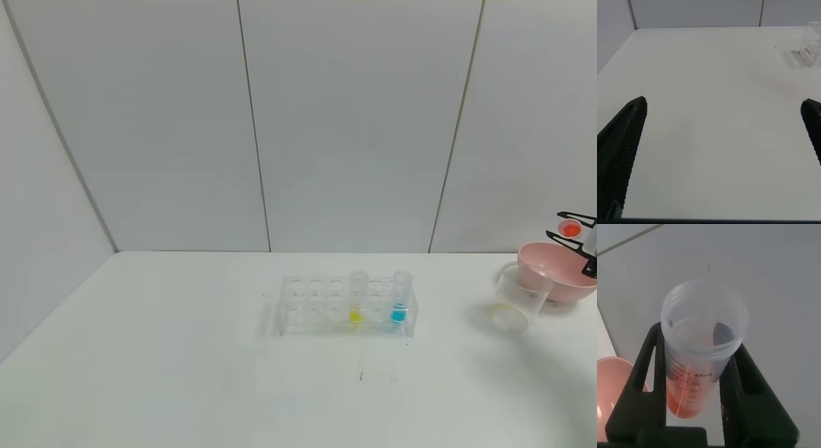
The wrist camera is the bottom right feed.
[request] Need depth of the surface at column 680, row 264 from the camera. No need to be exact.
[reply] Approximately 29cm.
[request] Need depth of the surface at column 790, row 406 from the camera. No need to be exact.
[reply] Approximately 33cm.
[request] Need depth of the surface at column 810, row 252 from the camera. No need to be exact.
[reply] Approximately 27cm.
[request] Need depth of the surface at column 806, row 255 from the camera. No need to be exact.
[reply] Approximately 27cm.
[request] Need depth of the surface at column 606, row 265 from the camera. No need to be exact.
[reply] Approximately 30cm.
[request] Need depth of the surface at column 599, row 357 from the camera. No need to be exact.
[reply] Approximately 29cm.
